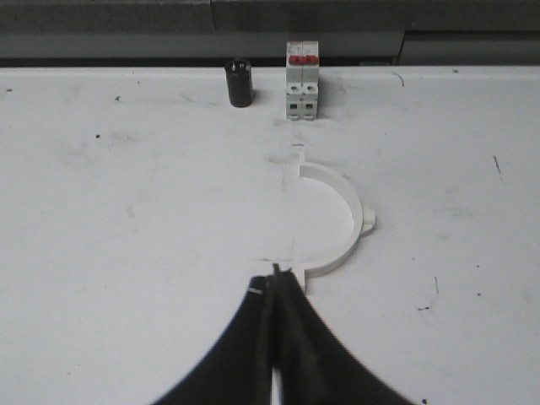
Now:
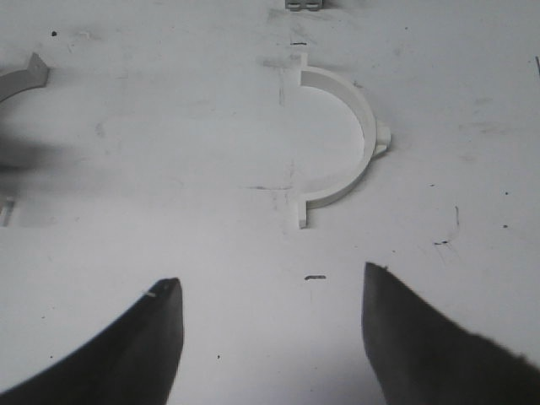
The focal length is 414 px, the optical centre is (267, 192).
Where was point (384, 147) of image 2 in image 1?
[370, 226]
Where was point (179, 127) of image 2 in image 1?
[197, 210]
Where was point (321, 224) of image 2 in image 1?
[318, 291]
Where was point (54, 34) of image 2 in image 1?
[98, 136]
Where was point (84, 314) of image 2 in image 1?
[106, 372]
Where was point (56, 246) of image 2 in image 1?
[85, 310]
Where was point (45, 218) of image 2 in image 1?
[77, 286]
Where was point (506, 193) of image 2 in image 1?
[478, 266]
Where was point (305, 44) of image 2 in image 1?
[303, 145]
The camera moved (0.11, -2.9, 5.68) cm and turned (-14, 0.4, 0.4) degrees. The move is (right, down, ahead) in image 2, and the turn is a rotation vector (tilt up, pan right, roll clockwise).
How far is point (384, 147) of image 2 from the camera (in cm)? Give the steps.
Match in image 1: (370, 226)
Lens distortion: small
Corrected for the turn = (370, 226) rotated by (14, -0.4, -0.4) degrees = (368, 123)
Shift in y = 123 - 147 = -24 px
Pixels from centre = 123 - 192 = -69 px
Depth = (focal length * move down - pixels from centre * move ahead) / shift = (414 * (-2.9) - (-69) * 5.68) / (-24) = (-1200.6 - (-391.92)) / (-24) = -808.68 / (-24) = 33.7 cm
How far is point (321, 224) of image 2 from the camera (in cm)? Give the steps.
Match in image 1: (318, 291)
Lens distortion: small
Corrected for the turn = (318, 291) rotated by (14, -0.4, -0.4) degrees = (314, 188)
Shift in y = 188 - 224 = -36 px
Pixels from centre = 188 - 192 = -4 px
Depth = (focal length * move down - pixels from centre * move ahead) / shift = (414 * (-2.9) - (-4) * 5.68) / (-36) = (-1200.6 - (-22.72)) / (-36) = -1177.88 / (-36) = 32.7 cm
